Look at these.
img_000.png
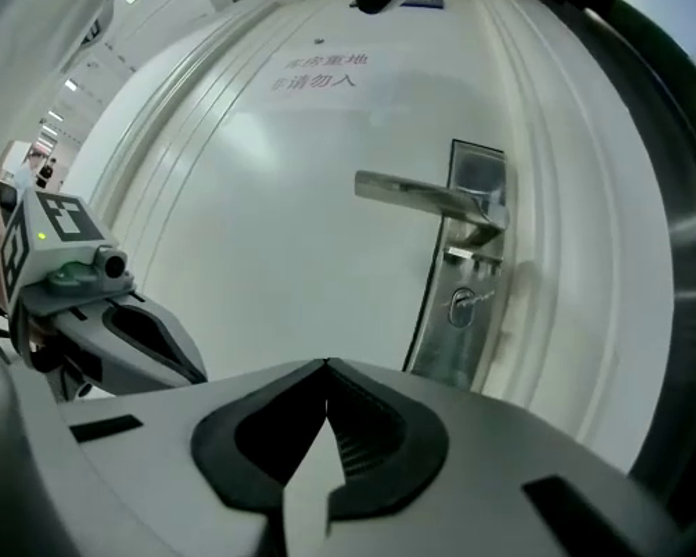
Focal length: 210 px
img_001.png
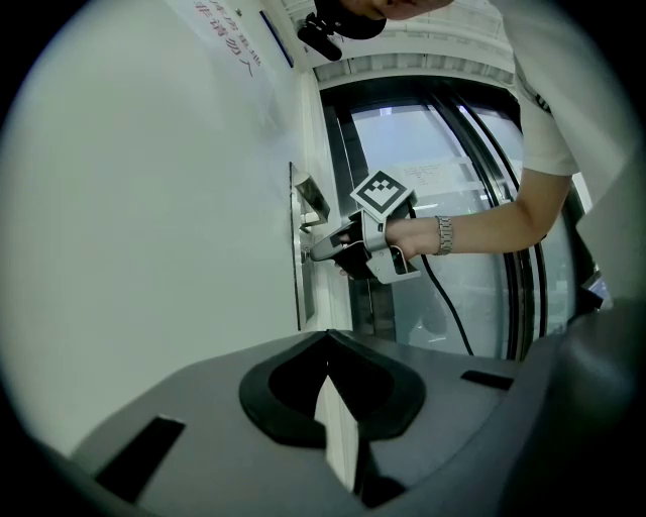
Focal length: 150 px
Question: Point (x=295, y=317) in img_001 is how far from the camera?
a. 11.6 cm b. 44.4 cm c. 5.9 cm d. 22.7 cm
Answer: d. 22.7 cm

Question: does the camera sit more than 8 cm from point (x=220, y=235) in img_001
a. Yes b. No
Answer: a. Yes

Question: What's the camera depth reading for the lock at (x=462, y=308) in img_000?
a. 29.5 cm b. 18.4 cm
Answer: b. 18.4 cm

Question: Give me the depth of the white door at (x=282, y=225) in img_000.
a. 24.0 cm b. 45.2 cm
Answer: a. 24.0 cm

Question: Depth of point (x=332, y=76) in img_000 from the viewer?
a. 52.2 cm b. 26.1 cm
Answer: b. 26.1 cm

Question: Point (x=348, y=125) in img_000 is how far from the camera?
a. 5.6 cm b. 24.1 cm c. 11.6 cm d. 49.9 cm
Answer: b. 24.1 cm

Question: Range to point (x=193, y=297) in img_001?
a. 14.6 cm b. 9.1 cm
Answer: b. 9.1 cm

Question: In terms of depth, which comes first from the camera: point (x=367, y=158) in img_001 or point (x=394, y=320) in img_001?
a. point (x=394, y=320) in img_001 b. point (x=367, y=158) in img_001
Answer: a. point (x=394, y=320) in img_001

